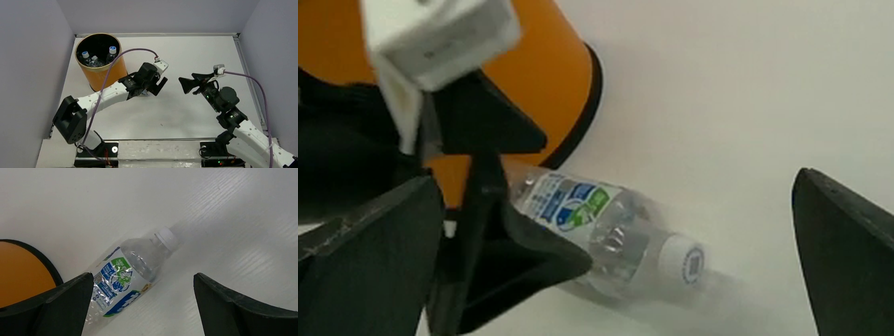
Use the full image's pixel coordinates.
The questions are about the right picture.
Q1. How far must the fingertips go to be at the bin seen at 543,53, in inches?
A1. about 15.0 inches

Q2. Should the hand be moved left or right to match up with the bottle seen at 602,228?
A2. left

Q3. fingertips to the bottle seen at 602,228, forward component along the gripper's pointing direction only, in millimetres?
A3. about 119 millimetres

